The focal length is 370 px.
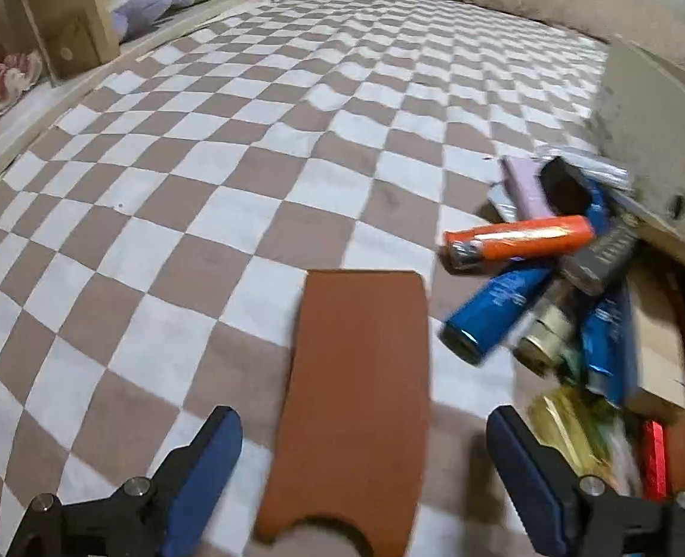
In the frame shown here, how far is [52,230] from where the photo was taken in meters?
0.172

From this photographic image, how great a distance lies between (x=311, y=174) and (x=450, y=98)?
0.187 m

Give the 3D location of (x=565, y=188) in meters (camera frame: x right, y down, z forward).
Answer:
(0.124, -0.054, 0.175)

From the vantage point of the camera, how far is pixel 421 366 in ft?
0.385

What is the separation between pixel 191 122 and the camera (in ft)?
0.787

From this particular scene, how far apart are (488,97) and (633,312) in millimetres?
271

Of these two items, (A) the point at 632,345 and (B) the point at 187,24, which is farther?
(B) the point at 187,24

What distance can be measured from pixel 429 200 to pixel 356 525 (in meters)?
0.161

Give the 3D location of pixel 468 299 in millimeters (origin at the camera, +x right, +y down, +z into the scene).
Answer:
(55, 9, 153)

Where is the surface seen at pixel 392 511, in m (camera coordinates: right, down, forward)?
(0.014, 0.066, 0.089)

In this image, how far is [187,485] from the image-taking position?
70 mm

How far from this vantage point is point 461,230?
0.546 ft

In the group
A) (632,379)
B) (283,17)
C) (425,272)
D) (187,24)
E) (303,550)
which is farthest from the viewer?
(283,17)

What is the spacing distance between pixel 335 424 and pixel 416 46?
461 millimetres

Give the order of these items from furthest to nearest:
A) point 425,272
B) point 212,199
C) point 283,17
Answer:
point 283,17 > point 212,199 > point 425,272

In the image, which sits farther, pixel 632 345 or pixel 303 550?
pixel 632 345

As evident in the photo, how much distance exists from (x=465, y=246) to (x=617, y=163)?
8.65 inches

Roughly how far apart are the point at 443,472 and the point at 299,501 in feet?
0.157

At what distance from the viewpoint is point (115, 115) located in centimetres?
26.3

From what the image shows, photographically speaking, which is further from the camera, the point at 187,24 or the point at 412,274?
the point at 187,24

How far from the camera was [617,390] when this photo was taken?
11.0 centimetres

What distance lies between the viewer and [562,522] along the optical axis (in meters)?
0.055

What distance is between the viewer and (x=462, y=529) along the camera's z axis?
92 mm
